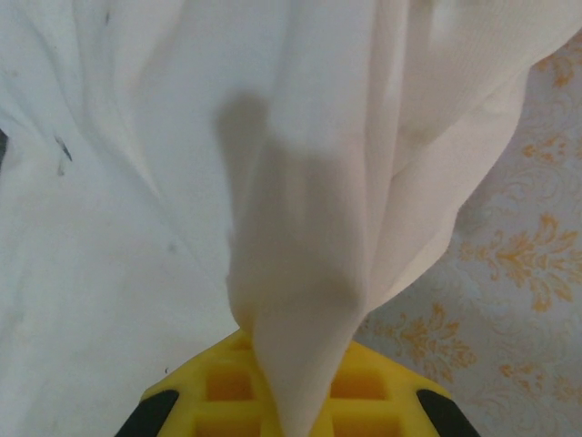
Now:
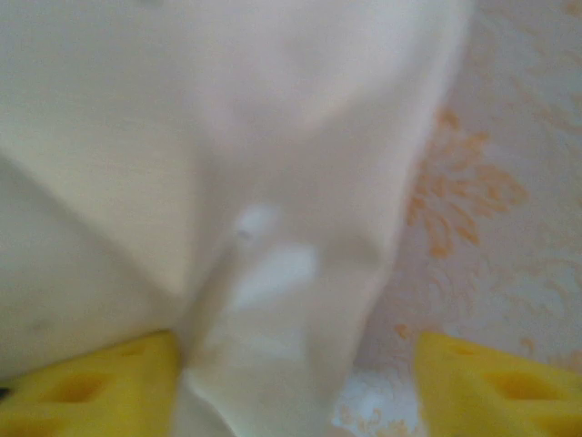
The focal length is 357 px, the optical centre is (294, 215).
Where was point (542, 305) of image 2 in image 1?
[405, 288]
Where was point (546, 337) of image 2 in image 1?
[406, 304]
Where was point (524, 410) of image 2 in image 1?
on the gripper
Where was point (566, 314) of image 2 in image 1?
[413, 292]
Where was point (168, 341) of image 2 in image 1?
on the gripper
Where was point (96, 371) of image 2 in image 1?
on the gripper
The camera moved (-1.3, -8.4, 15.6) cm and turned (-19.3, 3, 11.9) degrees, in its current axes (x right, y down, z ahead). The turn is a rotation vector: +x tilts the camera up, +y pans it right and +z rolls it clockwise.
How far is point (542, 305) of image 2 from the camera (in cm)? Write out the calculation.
Same point in image 1: (405, 288)
Lens distortion: small
Corrected for the turn = (405, 288) rotated by (19.3, -3, -11.9) degrees = (385, 145)
Shift in y = 145 - 305 = -160 px
Pixels from centre = 145 - 215 = -70 px
Depth = (focal length * move down - pixels from centre * move ahead) / shift = (357 * (-8.4) - (-70) * 15.6) / (-160) = (-2998.8 - (-1092)) / (-160) = -1906.8 / (-160) = 11.9 cm
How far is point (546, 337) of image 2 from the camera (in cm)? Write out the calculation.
Same point in image 1: (406, 304)
Lens distortion: small
Corrected for the turn = (406, 304) rotated by (19.3, -3, -11.9) degrees = (387, 160)
Shift in y = 160 - 337 = -177 px
Pixels from centre = 160 - 215 = -55 px
Depth = (focal length * move down - pixels from centre * move ahead) / shift = (357 * (-8.4) - (-55) * 15.6) / (-177) = (-2998.8 - (-858)) / (-177) = -2140.8 / (-177) = 12.1 cm
